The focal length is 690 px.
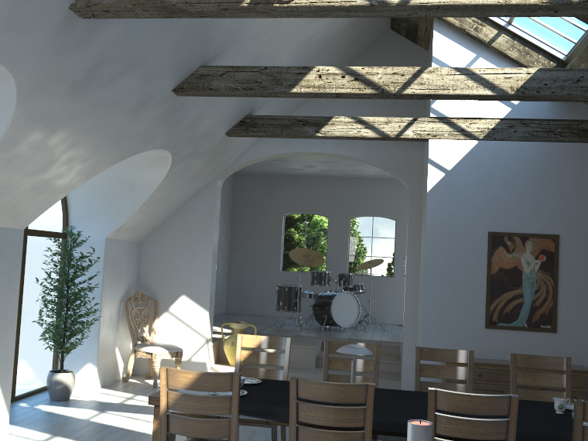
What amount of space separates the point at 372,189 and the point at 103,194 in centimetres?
718

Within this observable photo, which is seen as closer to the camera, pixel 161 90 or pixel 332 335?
pixel 161 90

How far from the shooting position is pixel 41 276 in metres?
7.78

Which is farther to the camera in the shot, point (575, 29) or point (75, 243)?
point (75, 243)

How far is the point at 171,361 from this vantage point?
922cm

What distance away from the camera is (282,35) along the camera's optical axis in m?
6.76

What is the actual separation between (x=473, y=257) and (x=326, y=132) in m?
2.15

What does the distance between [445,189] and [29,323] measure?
4841mm

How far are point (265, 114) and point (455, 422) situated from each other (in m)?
5.52

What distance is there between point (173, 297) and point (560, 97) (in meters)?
5.66

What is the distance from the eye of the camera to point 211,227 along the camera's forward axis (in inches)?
365

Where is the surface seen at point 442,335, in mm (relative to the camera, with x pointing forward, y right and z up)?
(7512, 1614, -1252)

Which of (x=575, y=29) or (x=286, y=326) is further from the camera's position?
(x=286, y=326)

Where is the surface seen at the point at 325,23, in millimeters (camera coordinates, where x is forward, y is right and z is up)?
(7284, 332, 2092)

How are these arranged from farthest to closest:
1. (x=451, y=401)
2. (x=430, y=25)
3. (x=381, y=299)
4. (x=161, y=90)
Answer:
(x=381, y=299)
(x=430, y=25)
(x=161, y=90)
(x=451, y=401)

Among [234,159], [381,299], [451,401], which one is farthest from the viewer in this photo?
[381,299]

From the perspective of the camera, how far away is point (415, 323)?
28.9 ft

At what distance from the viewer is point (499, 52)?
24.9 ft

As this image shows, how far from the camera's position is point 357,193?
14.2 metres

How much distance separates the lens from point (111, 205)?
26.8ft

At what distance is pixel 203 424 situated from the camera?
3.84m

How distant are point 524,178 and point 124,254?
496 cm

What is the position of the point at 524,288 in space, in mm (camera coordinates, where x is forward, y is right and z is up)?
(7421, 2482, -736)
